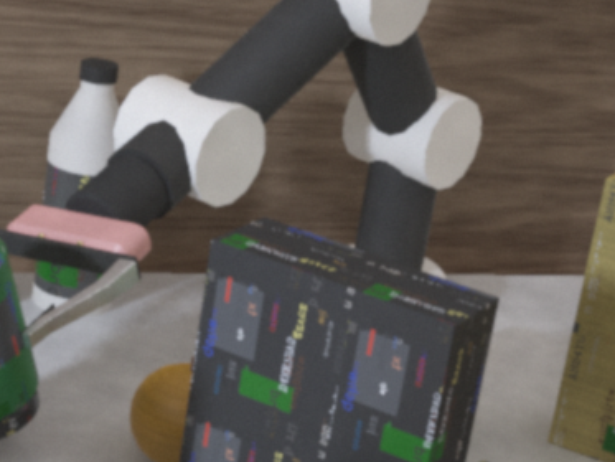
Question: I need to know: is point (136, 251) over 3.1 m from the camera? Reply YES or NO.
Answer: NO

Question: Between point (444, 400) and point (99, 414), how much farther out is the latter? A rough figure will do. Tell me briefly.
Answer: Around 0.3 m deeper.

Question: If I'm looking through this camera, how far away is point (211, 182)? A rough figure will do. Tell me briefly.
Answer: Somewhere near 1.4 m.

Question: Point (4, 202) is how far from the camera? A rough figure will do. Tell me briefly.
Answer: It's 1.6 m away.

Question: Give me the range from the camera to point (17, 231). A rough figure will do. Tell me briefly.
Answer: 1.3 m from the camera.

